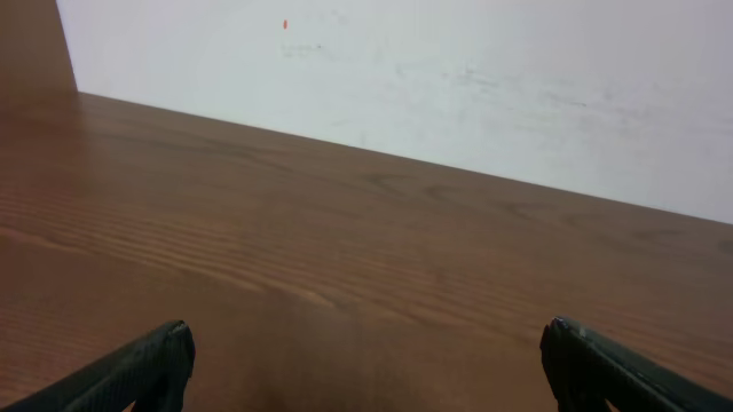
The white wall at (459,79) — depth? 546 millimetres.
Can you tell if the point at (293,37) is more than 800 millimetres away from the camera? No.
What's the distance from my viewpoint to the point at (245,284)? 326 millimetres.
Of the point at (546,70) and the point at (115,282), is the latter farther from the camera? No.
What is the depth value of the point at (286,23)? 533 millimetres.
